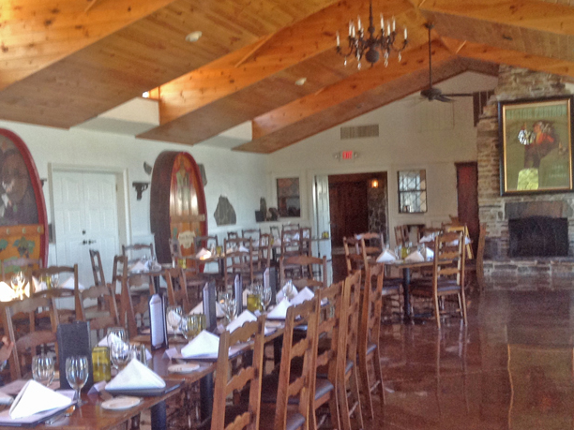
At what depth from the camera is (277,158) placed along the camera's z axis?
52.3 feet

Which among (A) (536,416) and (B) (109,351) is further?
(A) (536,416)

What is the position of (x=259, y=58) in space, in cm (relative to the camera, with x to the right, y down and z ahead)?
(-41, -230, 978)

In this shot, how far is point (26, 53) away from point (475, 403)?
5426 millimetres

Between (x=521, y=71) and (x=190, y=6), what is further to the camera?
(x=521, y=71)

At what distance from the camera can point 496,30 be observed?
9.30 m

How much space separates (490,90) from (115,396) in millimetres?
12855

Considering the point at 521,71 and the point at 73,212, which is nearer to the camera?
the point at 73,212

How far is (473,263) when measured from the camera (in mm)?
10027

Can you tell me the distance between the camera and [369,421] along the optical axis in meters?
4.40

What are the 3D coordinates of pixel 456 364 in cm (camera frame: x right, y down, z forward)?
(146, 130, 575)

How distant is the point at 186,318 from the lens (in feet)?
11.1

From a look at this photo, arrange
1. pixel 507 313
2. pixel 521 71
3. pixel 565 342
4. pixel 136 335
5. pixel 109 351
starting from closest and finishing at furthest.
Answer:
1. pixel 109 351
2. pixel 136 335
3. pixel 565 342
4. pixel 507 313
5. pixel 521 71

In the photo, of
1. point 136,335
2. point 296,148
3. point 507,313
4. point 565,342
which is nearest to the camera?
point 136,335

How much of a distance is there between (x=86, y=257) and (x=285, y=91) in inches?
173

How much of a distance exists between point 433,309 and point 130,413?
6158 millimetres

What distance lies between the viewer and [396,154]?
15.0m

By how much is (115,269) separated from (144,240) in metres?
3.68

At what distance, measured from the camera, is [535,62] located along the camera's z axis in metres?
12.1

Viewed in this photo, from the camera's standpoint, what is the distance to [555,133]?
1258cm

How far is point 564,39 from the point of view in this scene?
8757 mm

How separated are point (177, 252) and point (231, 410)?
22.5 feet

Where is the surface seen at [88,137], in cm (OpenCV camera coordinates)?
(-289, -113, 955)
